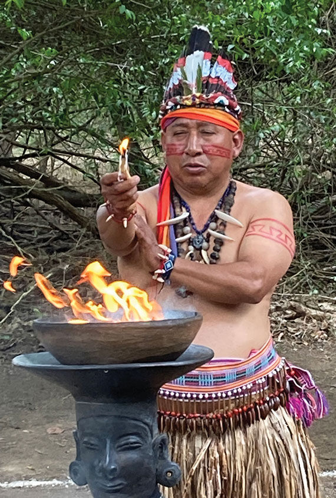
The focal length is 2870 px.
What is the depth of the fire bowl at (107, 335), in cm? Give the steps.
Opposite edges: (35, 335), (200, 327)
Real span ≈ 33.2 cm
Apparent span = √((200 − 35)² + (335 − 327)²) = 165 px
Distance from the camera = focal length × real span ÷ apparent span = 2870 × 33.2 ÷ 165 = 577.5 cm
